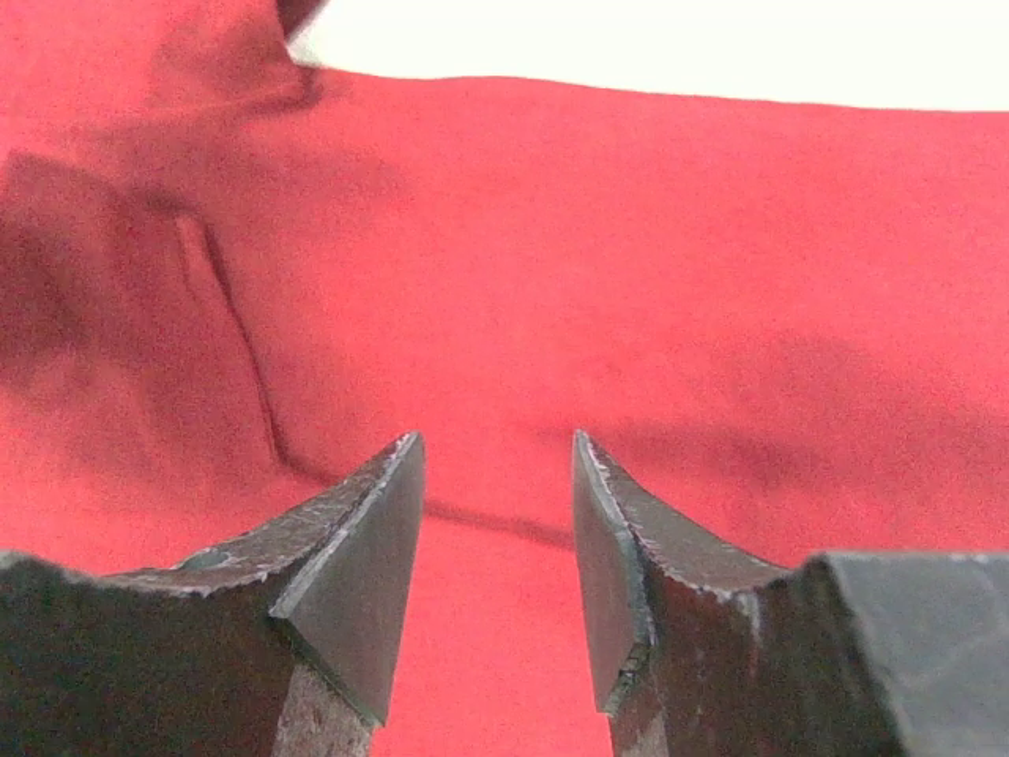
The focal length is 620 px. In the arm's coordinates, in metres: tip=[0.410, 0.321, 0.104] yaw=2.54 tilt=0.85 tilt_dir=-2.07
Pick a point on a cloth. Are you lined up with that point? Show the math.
Cloth: pixel (275, 267)
Going straight down, the gripper lands at: (534, 417)
Offset right in the picture ≈ -0.101 m
Offset up in the picture ≈ 0.058 m
Picture right, in the arm's axes = (cos(yaw), sin(yaw)) = (cos(2.54), sin(2.54)) = (-0.824, 0.566)
Picture up, in the arm's axes = (-sin(yaw), cos(yaw)) = (-0.566, -0.824)
Move = offset right × picture right + offset up × picture up = -0.101 × (-0.824, 0.566) + 0.058 × (-0.566, -0.824) = (0.050, -0.105) m
New position = tip + move = (0.410, 0.321) + (0.050, -0.105) = (0.460, 0.216) m
Length of the move = √(0.050² + (-0.105)²) = 0.116 m
Lined up (within 0.02 m)? 0.116 ≥ 0.02, so no
